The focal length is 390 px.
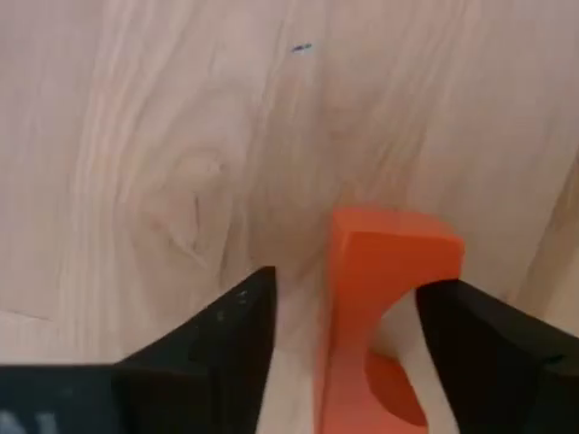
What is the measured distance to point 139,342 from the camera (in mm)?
122

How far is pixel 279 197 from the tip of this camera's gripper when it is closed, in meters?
0.032

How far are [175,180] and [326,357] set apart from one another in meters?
0.064

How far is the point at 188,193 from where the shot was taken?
0.370 feet

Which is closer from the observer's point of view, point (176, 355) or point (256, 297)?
point (176, 355)

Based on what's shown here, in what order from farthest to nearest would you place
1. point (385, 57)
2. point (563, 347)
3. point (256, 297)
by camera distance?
point (385, 57) → point (256, 297) → point (563, 347)

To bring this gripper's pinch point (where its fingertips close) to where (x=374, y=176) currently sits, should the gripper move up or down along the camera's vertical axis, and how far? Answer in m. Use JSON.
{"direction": "up", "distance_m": 0.032}

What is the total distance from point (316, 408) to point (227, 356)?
5.9cm

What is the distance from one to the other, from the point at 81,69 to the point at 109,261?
0.175ft

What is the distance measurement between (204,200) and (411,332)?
0.076 metres

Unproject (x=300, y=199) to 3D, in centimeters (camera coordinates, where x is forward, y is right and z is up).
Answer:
(11.3, 0.3, 0.5)

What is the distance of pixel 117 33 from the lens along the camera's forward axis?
10.4 cm

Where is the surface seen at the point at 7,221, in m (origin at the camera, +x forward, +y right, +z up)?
(0.115, -0.081, -0.001)

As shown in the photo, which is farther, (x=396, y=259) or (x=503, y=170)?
(x=503, y=170)

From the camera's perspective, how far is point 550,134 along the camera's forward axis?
0.357 ft

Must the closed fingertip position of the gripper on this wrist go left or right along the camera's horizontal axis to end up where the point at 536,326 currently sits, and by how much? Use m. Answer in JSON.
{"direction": "right", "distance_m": 0.029}

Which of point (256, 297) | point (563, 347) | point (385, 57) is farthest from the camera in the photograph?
point (385, 57)

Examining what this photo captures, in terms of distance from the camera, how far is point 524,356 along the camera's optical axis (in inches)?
2.30

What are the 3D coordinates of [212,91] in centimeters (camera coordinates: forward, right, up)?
(10.7, -2.1, 3.4)

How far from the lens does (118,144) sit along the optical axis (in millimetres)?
110

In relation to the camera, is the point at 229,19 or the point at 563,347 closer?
the point at 563,347

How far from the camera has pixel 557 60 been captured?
0.105 metres

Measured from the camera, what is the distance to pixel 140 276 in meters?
0.118

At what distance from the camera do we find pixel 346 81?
4.19 inches

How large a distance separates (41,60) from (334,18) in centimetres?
7.8

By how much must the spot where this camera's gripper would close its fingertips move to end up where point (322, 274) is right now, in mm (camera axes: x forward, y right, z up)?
(9, -5, 3)
